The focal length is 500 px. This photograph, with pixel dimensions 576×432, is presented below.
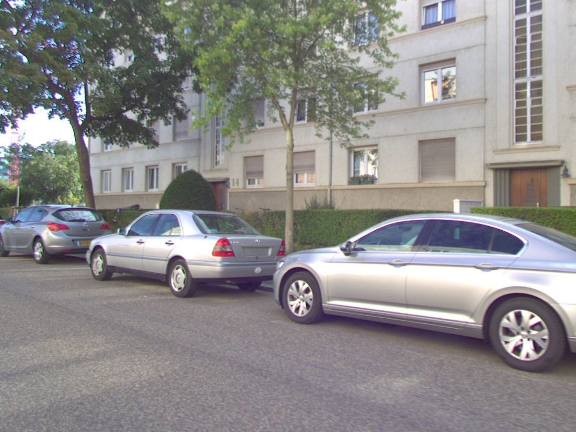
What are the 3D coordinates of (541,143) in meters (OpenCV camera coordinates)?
(9.69, -2.67, 18.43)

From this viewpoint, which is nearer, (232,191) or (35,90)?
(35,90)

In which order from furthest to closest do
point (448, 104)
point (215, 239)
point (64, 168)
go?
point (64, 168) → point (448, 104) → point (215, 239)

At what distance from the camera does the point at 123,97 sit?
71.6 feet

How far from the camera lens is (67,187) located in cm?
5902

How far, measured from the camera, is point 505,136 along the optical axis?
690 inches

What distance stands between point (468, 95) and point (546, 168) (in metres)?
4.01

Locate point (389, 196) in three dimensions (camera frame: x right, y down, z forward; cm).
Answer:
(426, -80, 2071)

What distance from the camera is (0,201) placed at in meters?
38.2

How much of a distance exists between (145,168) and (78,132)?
1232cm

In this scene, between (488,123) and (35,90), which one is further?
(488,123)

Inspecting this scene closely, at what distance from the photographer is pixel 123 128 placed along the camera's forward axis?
997 inches

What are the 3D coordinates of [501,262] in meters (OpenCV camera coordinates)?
(2.07, 0.44, 4.75)

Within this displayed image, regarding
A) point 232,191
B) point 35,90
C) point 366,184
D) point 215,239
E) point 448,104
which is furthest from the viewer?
point 232,191

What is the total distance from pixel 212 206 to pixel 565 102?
1464cm

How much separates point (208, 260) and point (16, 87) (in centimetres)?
1178

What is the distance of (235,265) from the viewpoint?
7.88 m

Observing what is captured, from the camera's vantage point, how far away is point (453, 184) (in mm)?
18929

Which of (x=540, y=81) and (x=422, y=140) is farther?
(x=422, y=140)

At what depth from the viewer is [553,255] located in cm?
448

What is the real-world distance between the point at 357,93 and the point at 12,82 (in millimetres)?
10663

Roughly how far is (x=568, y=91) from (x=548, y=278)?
46.4ft

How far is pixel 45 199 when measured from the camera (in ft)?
197
